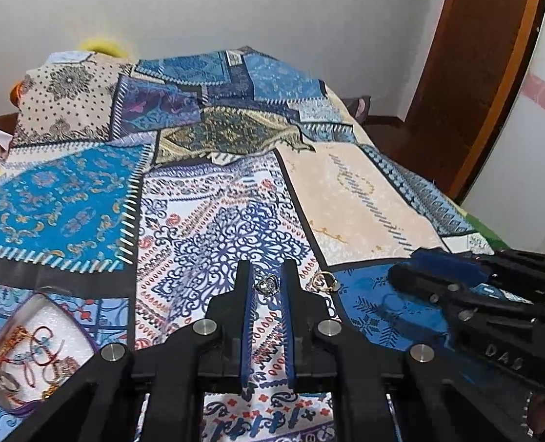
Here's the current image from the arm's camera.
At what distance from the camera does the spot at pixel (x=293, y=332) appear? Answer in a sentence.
Its depth is about 82 mm.
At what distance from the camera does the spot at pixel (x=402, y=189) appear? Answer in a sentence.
Its depth is about 385 mm.
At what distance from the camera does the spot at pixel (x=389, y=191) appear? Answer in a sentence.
Its depth is about 376 mm.
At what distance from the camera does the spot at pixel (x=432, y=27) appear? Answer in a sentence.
Its depth is about 1569 mm.
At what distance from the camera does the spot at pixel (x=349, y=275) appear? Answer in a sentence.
Its depth is about 230 mm.
